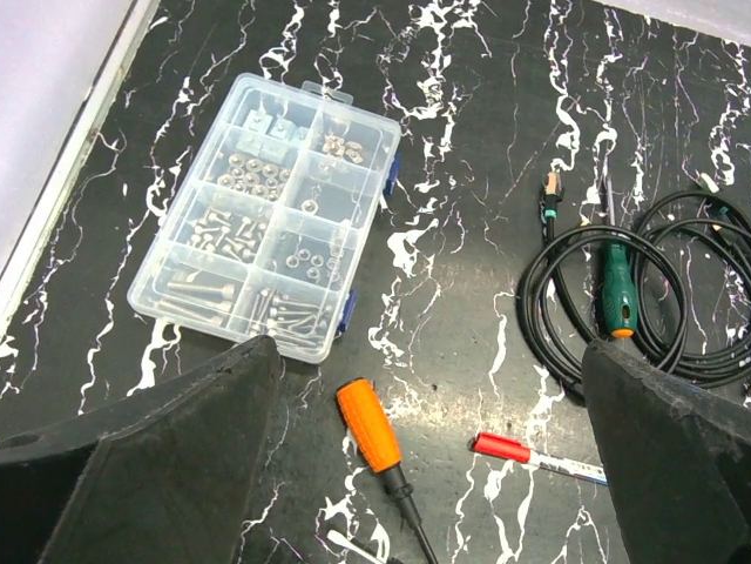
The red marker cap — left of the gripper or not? no
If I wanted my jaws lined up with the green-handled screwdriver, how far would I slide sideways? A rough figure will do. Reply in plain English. For the green-handled screwdriver: 0.15 m to the right.
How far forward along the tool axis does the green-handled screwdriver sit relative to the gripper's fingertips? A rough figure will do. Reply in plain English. 0.17 m ahead.
